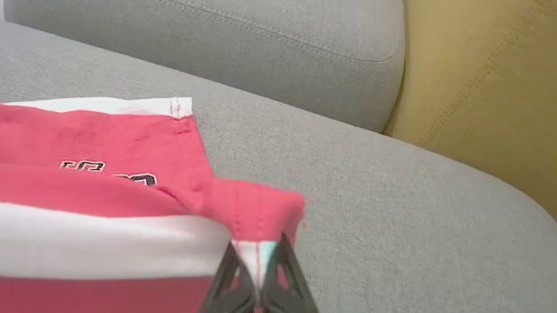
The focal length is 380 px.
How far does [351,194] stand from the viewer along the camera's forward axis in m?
0.309

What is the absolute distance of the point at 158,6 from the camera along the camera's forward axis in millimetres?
491

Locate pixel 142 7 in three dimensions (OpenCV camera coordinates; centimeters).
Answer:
(-16.9, -18.4, 49.1)

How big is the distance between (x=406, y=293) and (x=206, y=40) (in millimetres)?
387

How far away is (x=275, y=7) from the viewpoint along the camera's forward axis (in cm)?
51.1

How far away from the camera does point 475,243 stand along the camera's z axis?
12.53 inches

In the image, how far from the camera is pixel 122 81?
32.6cm

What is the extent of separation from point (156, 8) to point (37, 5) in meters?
0.155

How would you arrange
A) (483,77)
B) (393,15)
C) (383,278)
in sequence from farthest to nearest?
1. (393,15)
2. (483,77)
3. (383,278)

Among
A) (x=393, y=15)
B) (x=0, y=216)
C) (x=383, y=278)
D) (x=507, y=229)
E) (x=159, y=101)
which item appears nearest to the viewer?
(x=0, y=216)

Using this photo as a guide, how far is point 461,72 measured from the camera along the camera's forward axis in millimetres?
469

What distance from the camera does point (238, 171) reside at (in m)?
0.286

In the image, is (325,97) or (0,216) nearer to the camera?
(0,216)

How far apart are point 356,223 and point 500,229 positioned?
15.0 cm

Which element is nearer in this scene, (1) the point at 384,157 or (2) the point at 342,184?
(2) the point at 342,184

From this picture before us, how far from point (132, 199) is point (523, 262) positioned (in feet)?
1.110

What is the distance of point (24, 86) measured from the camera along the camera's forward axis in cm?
28.5

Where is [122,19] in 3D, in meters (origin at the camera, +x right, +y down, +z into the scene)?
(-0.196, -0.171, 0.494)

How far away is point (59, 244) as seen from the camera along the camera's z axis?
0.102m

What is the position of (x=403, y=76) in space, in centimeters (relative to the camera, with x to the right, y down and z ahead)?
(18.0, -11.4, 58.7)

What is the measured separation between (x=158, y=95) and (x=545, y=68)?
1.253 ft

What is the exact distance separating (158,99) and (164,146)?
0.190ft

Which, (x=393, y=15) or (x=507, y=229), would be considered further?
(x=393, y=15)
